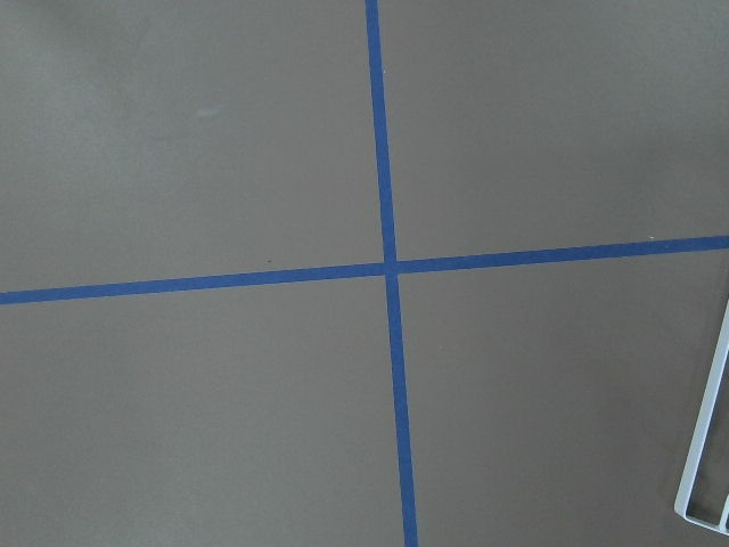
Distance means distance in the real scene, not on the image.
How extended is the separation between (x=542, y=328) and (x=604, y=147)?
5.85 inches

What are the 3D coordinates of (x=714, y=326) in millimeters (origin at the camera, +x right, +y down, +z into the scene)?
(260, 38, 391)

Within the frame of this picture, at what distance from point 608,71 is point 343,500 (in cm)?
39.4

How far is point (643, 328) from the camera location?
39.6cm

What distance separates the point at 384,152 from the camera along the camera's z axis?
42.6cm

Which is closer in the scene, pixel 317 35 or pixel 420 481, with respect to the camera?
pixel 420 481

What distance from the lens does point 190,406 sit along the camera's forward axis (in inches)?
16.82

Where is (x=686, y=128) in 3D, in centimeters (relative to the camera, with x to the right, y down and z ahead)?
(24.7, -11.3, 40.4)

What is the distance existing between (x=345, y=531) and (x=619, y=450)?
215mm

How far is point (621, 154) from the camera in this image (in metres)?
0.408

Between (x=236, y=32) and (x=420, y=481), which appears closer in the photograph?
(x=420, y=481)

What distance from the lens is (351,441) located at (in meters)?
0.412

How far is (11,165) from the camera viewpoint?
0.458 m

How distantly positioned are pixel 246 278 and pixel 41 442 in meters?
0.220

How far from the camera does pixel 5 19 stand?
46.9cm

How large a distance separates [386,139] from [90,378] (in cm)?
31.3

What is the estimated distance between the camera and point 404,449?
1.339 feet

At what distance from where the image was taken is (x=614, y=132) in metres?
0.410

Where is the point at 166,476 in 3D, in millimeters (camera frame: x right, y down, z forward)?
(-159, 162, 425)

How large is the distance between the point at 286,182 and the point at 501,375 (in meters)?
0.229

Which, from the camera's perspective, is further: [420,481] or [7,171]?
[7,171]
